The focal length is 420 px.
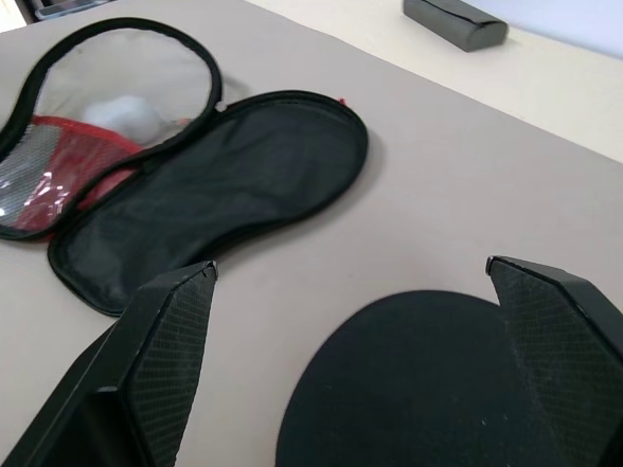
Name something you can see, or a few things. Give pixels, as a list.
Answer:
- paddle (410, 394)

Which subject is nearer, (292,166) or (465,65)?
(292,166)

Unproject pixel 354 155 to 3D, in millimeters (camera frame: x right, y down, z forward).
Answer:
(36, -66, 356)

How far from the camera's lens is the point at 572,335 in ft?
0.228

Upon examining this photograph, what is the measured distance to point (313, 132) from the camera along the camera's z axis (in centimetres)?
38.0

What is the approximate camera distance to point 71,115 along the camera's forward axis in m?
0.383

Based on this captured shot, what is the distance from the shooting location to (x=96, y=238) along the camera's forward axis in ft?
0.980

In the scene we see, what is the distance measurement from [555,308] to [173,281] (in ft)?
0.234

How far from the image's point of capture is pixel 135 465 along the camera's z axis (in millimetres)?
63

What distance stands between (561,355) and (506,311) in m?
0.023

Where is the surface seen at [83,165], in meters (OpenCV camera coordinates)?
(-0.190, -0.056, 0.345)

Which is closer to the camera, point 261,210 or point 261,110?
point 261,210

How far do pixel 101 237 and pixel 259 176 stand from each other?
0.414 ft

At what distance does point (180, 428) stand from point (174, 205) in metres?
0.261

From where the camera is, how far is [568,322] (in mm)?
71

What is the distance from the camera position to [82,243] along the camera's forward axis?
297 mm

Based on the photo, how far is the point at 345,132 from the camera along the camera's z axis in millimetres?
379
